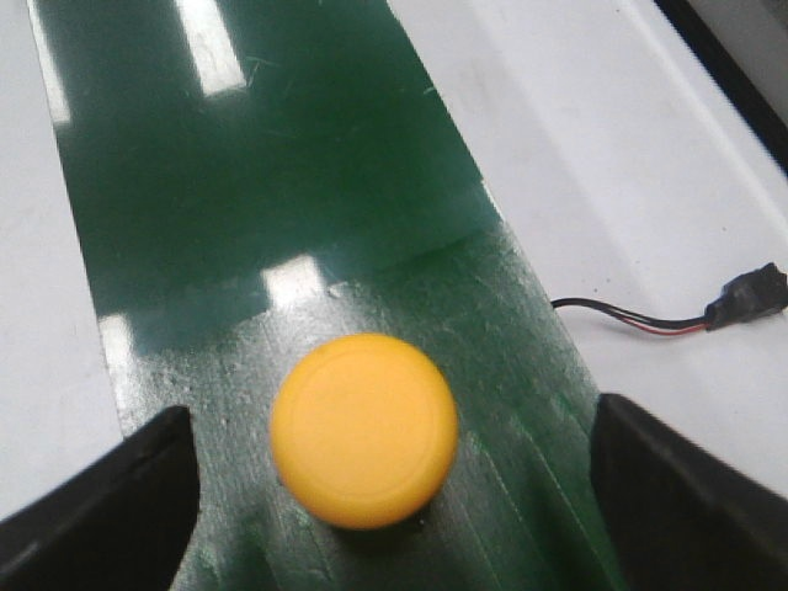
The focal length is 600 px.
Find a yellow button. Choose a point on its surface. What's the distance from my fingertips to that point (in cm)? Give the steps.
Where the fingertips would meet: at (405, 447), depth ≈ 11.7 cm
Yellow button: at (365, 415), depth ≈ 12.7 cm
Forward = object depth - fingertip depth = 12.7 - 11.7 = 1.0 cm
Right of the fingertips ≈ -0.8 cm
Down from the fingertips ≈ -0.4 cm
Total distance = √(forward² + right² + down²) = √(1.0² + (-0.8)² + (-0.4)²) = 1.3 cm
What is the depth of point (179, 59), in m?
0.250
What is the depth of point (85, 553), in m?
0.076
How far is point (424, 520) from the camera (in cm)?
18.0
